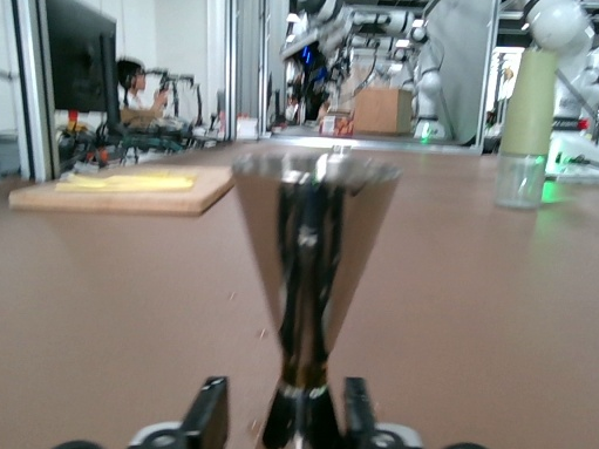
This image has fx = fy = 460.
**Which horizontal and vertical shift centers the end effector on the small silver jigger in inches? Answer in JSON. Count right and up as positive.**
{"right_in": 0, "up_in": 3}

